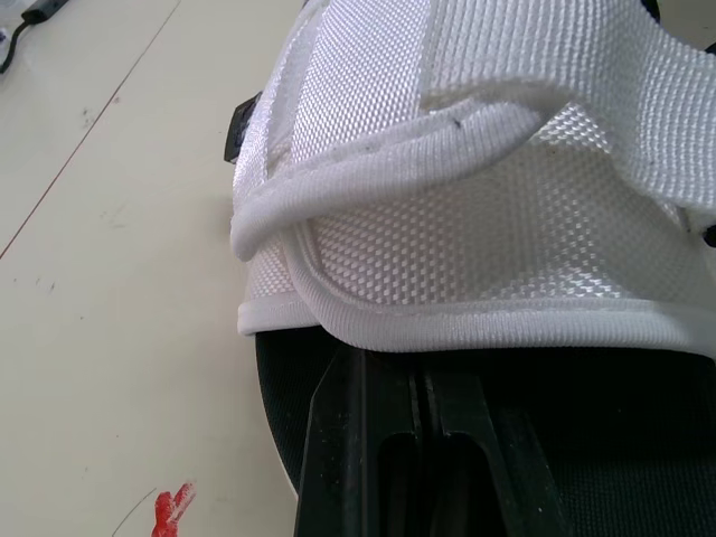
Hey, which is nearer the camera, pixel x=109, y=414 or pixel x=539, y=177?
Pixel x=539, y=177.

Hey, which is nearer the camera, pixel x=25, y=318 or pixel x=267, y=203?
Pixel x=267, y=203.

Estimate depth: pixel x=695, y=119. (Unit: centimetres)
6.9 centimetres.

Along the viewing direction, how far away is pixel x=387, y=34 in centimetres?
7.2 centimetres.

